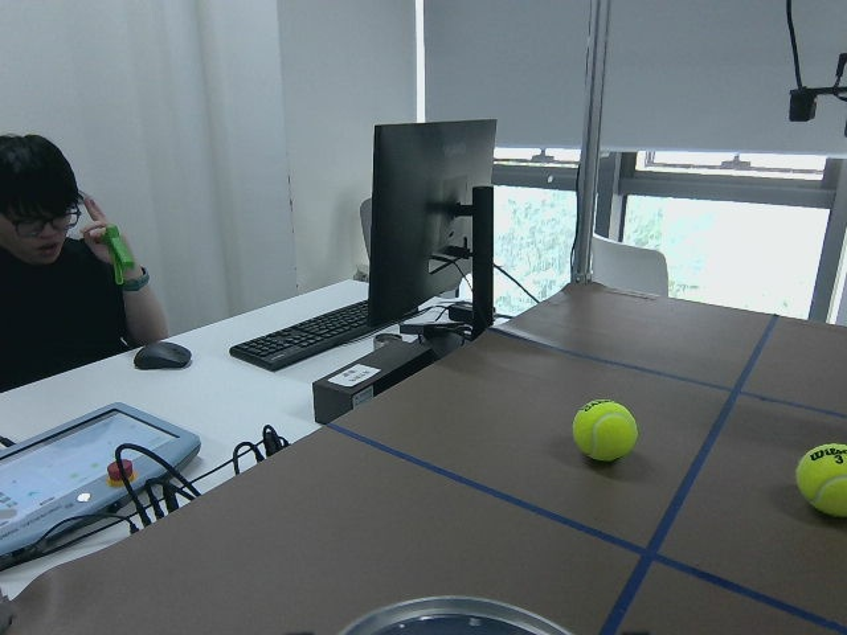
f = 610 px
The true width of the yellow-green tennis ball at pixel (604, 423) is 2.6 in.
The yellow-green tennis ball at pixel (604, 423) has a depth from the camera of 25.8 in.
